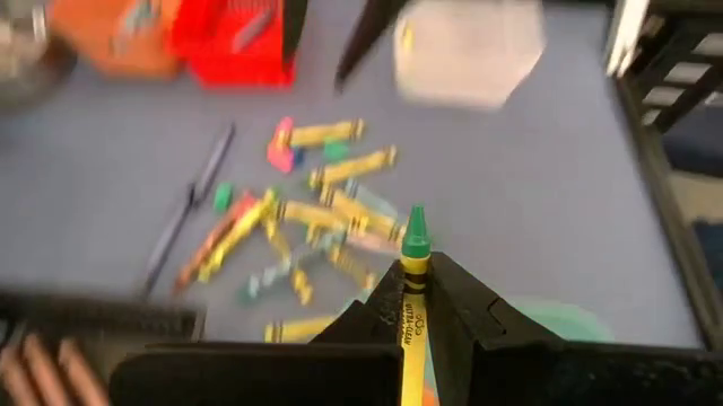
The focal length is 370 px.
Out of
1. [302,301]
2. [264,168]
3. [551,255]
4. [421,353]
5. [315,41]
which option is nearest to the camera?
[421,353]

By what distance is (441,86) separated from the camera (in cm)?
34.4

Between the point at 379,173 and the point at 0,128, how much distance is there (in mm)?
344

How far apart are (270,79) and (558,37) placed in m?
0.332

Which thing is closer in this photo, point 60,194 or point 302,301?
point 302,301

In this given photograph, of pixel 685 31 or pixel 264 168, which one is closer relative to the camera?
pixel 264 168

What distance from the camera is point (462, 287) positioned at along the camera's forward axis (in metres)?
0.079

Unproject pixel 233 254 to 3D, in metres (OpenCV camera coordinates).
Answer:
(-0.100, 0.036, 0.277)

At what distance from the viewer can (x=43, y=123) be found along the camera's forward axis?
33.3 centimetres

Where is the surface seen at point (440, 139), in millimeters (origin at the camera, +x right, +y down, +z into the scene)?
(70, -63, 340)

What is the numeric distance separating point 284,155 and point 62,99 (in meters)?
0.230

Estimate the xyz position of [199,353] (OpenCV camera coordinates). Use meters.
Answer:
(-0.016, 0.014, 0.035)

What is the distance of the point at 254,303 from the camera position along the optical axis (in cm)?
26.0

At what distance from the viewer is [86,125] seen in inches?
13.12

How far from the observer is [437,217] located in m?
0.300

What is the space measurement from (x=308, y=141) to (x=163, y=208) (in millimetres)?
132

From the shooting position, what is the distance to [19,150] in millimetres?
317

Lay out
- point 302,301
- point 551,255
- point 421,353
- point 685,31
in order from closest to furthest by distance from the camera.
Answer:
point 421,353
point 302,301
point 551,255
point 685,31

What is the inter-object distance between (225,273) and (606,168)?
1.121 ft

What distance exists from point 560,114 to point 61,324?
0.448 m

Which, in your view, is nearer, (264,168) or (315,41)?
(264,168)

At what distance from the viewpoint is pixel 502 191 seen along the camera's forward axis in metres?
0.316

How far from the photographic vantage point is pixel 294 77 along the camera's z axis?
37.2cm
